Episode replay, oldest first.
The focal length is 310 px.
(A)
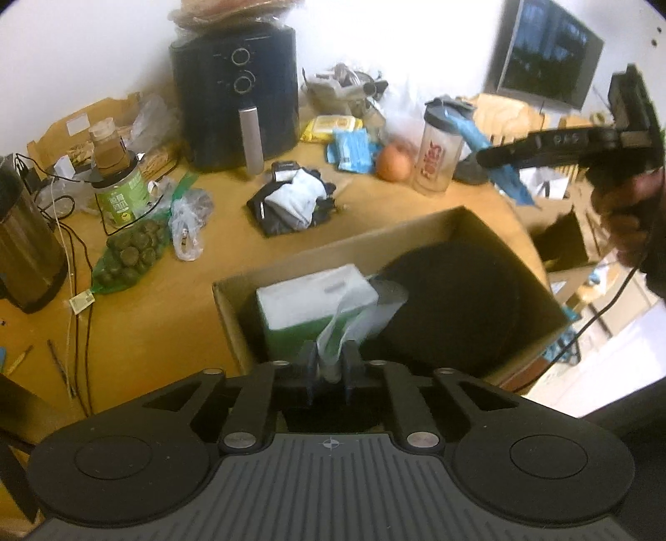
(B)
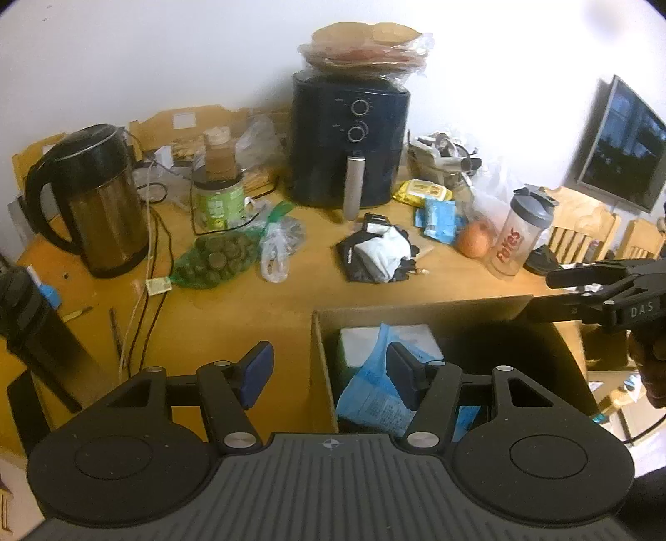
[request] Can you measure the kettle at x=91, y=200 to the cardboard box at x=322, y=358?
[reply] 42.9 cm
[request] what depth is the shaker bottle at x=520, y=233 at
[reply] 47.5 cm
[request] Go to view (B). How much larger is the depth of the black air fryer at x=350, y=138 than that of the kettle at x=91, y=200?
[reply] 15.9 cm
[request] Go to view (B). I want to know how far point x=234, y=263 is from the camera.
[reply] 47.3 cm
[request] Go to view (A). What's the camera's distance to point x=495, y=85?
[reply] 96.7 cm
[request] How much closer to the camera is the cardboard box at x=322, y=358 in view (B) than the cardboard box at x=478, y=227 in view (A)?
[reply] 5.4 cm
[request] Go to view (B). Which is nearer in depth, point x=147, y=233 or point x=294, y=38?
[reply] point x=147, y=233
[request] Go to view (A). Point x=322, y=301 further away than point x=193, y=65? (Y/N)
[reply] N
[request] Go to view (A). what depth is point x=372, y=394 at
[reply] 9.3 cm
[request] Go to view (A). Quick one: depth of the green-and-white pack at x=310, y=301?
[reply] 22.3 cm
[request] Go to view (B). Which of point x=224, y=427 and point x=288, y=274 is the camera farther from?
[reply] point x=288, y=274
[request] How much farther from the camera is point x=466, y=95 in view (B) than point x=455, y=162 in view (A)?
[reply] 31.1 cm
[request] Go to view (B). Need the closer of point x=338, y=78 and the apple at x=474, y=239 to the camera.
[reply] point x=338, y=78
